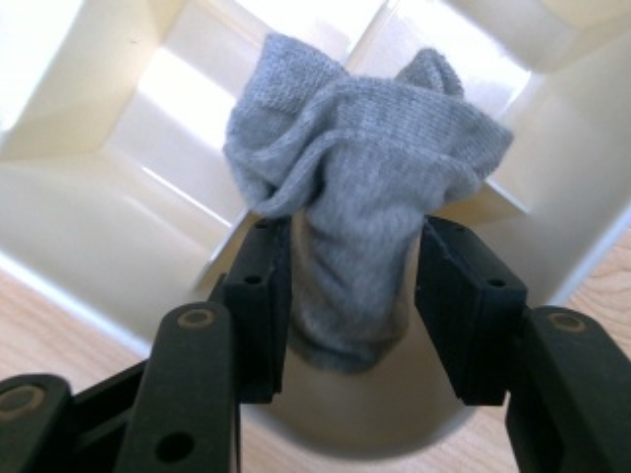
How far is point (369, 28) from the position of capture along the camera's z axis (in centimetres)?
13.9

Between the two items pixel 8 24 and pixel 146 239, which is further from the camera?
pixel 8 24

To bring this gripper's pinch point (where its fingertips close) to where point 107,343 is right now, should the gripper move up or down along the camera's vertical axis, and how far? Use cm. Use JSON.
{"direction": "down", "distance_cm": 3.5}

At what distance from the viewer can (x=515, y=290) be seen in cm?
6.8

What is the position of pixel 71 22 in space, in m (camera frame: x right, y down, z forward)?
(-0.057, -0.050, 0.099)

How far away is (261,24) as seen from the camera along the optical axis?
0.14 meters

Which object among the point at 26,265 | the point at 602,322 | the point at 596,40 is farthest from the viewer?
the point at 602,322

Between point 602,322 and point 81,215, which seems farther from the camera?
point 602,322

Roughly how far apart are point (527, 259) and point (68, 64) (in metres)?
0.12

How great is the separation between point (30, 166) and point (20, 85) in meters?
0.05

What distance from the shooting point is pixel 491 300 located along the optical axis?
0.07m

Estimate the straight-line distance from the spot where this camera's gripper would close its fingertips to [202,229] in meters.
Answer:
0.06

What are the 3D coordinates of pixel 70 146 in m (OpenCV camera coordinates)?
(-0.075, -0.027, 0.131)

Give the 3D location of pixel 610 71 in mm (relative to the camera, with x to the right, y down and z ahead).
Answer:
(76, -43, 109)

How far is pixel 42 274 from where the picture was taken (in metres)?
0.08

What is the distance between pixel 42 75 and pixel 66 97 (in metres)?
0.01

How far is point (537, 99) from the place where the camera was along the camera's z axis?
138 millimetres

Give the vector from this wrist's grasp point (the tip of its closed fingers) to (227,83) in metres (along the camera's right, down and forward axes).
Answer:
(-0.040, -0.058, 0.032)

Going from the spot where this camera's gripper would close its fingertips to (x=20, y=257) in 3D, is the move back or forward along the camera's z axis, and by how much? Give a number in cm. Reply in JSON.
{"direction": "back", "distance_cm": 3.2}

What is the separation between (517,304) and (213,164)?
0.368ft

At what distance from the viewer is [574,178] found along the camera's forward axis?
9.4 cm

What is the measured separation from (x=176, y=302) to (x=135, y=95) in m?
0.08

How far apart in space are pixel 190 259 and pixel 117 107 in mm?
59

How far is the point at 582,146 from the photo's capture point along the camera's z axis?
0.10 m

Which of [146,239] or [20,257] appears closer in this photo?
[20,257]

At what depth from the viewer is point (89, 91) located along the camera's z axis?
0.12 meters

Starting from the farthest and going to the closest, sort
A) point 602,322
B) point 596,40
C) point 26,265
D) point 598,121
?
point 602,322
point 596,40
point 598,121
point 26,265
